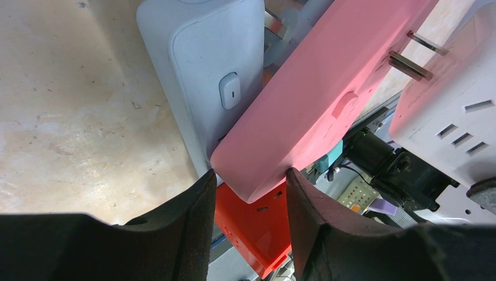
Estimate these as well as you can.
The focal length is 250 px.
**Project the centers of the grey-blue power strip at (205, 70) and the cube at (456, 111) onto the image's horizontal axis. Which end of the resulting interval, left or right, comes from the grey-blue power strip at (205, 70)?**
Left.

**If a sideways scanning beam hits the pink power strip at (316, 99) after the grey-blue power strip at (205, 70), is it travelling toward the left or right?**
Right.

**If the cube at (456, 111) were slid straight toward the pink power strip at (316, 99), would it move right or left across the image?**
Left.

